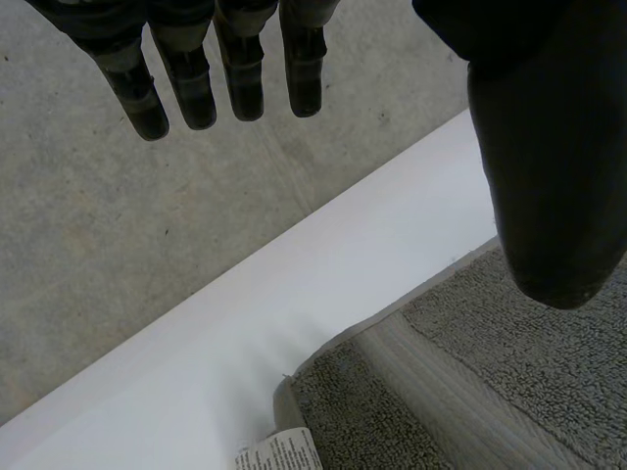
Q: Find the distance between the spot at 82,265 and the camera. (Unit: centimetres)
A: around 51.5 cm
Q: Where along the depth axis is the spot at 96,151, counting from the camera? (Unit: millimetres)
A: around 507 mm
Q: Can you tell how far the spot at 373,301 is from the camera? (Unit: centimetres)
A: around 32.0 cm
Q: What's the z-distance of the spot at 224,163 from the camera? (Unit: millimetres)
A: around 583 mm
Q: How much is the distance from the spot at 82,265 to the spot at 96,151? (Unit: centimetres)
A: around 15.5 cm
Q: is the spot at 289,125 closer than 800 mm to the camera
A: yes
